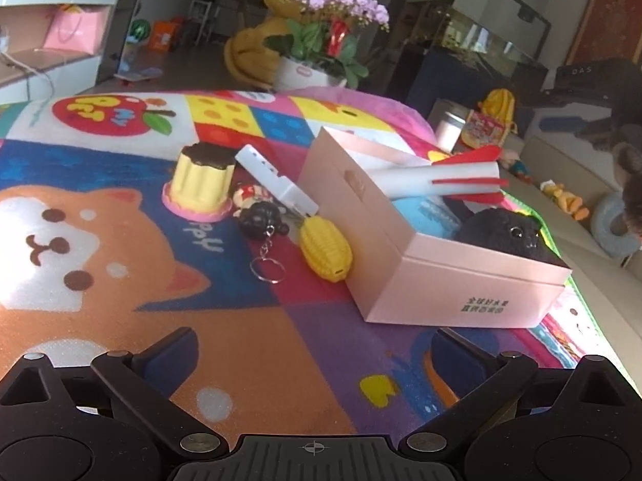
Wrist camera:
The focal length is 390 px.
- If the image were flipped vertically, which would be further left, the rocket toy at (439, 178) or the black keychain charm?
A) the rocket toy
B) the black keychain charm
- B)
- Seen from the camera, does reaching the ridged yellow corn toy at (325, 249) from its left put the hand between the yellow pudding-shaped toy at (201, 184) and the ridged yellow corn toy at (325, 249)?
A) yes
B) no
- A)
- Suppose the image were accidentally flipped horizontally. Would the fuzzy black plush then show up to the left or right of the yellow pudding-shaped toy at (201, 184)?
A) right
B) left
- B)
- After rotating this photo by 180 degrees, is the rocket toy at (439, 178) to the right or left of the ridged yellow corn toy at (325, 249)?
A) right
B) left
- B)
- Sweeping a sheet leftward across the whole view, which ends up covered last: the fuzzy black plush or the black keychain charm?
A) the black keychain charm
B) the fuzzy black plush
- A)
